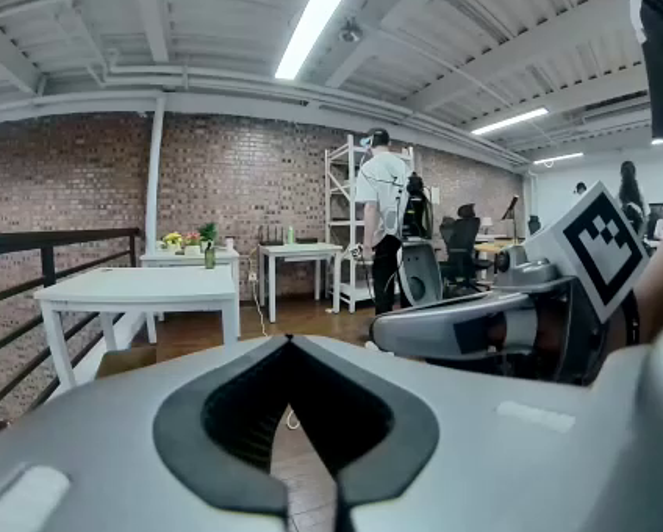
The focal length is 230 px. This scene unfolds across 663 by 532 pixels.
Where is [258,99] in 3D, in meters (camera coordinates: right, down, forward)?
(-0.825, -2.022, 2.331)

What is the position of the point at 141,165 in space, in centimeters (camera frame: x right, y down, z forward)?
(-199.5, -103.2, 184.3)

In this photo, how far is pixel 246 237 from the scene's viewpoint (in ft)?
8.744

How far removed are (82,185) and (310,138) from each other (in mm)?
2836

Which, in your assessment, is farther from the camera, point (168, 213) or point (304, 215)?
point (304, 215)

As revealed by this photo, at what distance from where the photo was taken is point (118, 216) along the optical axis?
183.2cm

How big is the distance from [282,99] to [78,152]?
8.263 feet

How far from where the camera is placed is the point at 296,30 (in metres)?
1.186

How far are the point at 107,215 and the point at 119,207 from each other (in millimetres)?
168

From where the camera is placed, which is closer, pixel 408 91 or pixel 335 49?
pixel 335 49

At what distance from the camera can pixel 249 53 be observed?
1.896 m

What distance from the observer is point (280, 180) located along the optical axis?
2.747 m

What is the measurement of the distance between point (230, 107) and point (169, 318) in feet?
7.837

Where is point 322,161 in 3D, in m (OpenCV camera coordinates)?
(-0.085, -1.406, 3.014)

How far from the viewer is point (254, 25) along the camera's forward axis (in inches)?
58.18

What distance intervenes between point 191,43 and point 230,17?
62.4cm

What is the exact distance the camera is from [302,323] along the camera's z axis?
7.246ft

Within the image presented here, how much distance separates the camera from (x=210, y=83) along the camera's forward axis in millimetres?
1879

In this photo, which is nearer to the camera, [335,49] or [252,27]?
[252,27]

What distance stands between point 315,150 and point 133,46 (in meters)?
2.499

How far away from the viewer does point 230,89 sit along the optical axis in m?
2.050
